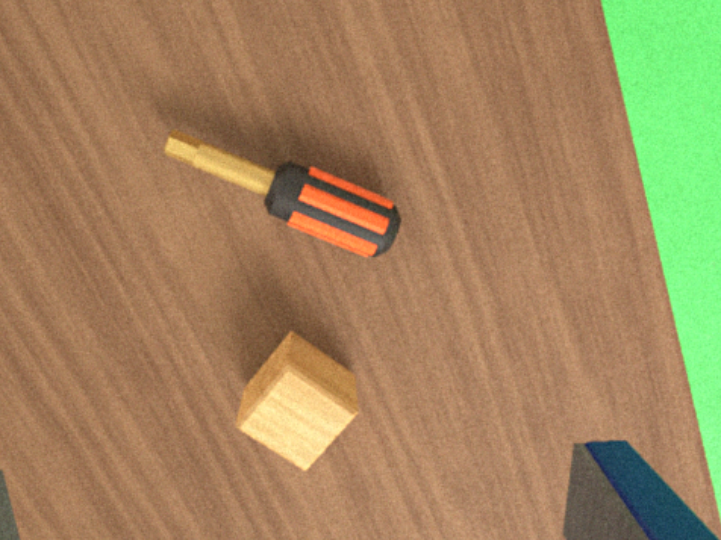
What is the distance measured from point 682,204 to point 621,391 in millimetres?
75

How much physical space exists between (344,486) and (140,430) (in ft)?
0.281

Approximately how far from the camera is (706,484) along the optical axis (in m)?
0.278

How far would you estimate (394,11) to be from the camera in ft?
0.702

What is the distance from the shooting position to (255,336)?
24.7 cm

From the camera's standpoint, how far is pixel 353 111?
223 mm

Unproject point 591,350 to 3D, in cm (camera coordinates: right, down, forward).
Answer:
(8.8, 3.1, 25.5)

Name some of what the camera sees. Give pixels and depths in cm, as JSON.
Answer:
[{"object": "screwdriver", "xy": [302, 195], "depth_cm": 21.0}, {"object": "block", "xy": [299, 401], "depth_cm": 22.2}]

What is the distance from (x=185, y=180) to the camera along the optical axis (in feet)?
0.746

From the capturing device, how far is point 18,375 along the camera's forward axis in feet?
0.811

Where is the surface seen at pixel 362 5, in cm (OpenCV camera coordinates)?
(0.1, -8.3, 21.3)

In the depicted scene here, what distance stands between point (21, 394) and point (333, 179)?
0.148 m

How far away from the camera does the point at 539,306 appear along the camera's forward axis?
0.248 meters

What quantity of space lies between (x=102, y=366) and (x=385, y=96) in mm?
144

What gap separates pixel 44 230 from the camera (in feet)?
0.755
